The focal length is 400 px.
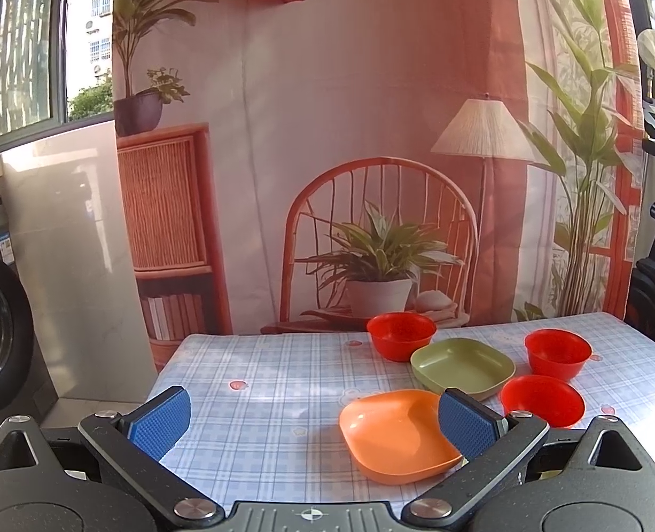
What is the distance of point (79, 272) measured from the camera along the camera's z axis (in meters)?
1.077

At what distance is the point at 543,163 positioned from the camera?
0.725m

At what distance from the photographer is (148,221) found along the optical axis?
0.717 meters

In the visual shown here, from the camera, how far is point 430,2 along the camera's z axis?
0.617m

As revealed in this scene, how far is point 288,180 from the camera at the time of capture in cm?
71.6

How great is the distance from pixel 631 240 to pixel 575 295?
0.725ft

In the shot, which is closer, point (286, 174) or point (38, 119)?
point (286, 174)

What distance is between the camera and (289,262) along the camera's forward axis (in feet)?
2.520

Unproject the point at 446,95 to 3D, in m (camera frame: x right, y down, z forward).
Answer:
(0.224, -0.321, 0.678)

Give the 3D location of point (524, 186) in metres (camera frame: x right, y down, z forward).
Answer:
(0.404, -0.168, 0.742)

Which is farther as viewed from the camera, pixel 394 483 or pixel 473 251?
pixel 473 251

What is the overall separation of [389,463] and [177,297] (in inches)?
21.57

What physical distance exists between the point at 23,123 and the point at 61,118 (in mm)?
307

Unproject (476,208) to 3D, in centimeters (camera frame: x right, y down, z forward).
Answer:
(29.7, -11.8, 75.3)

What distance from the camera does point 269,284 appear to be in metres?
0.781

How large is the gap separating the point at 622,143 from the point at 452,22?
1.594 feet

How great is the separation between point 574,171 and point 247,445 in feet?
2.675

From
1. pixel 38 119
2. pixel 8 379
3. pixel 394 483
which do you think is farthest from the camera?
pixel 38 119

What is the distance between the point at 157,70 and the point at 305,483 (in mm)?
715

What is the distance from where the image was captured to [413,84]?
26.35 inches

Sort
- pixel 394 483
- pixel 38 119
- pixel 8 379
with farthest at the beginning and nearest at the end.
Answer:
pixel 38 119 > pixel 8 379 > pixel 394 483

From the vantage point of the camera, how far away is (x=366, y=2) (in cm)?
61.4
